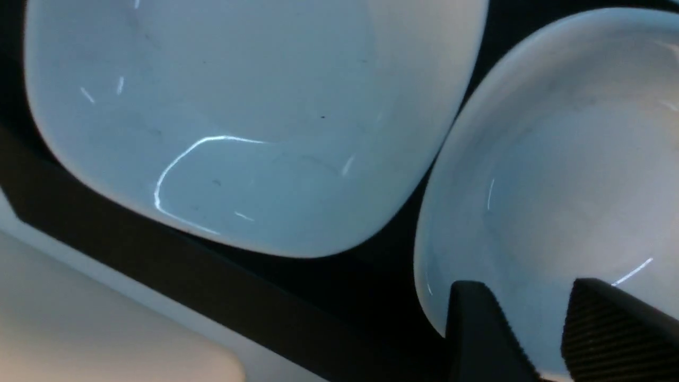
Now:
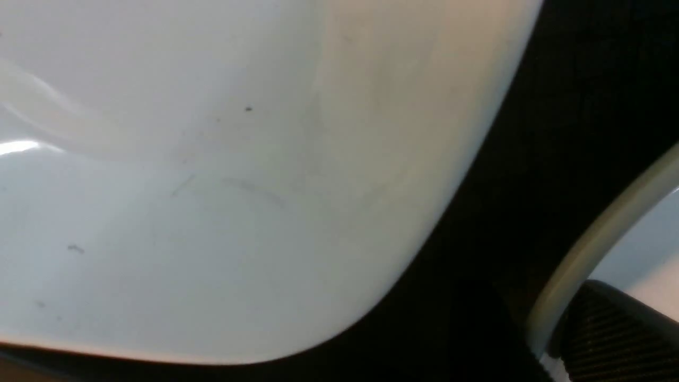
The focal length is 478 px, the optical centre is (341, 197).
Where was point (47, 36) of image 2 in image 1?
[239, 66]
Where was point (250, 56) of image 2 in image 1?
[339, 71]
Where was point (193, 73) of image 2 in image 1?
[309, 82]
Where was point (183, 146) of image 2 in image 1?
[301, 123]
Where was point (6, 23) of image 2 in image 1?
[220, 60]
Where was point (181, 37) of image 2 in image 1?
[304, 63]
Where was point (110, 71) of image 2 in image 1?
[267, 83]
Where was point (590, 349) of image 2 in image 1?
on the gripper
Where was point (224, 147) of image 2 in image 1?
[323, 122]
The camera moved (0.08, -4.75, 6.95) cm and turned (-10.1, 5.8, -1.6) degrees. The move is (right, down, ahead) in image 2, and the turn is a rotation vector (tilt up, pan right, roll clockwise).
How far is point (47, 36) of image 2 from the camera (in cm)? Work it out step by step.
In image 1: (239, 66)
Lens distortion: small
Corrected for the turn = (239, 66) rotated by (10.1, -5.8, 1.6) degrees = (183, -40)
Parallax in x = 183 - 47 = 136 px
Pixels from centre = 183 - 341 = -158 px
Depth = (focal length * move right - pixels from centre * move ahead) / parallax = (478 * 0.08 - (-158) * 6.95) / 136 = (38.24 - (-1098.1)) / 136 = 1136.34 / 136 = 8.4 cm
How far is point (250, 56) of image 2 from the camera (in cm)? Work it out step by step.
In image 1: (339, 71)
Lens distortion: small
Corrected for the turn = (339, 71) rotated by (10.1, -5.8, 1.6) degrees = (294, -26)
Parallax in y = -26 - 56 = -82 px
Pixels from centre = -26 - 197 = -223 px
Depth = (focal length * move down - pixels from centre * move ahead) / parallax = (478 * (-4.75) - (-223) * 6.95) / (-82) = (-2270.5 - (-1549.85)) / (-82) = -720.65 / (-82) = 8.8 cm
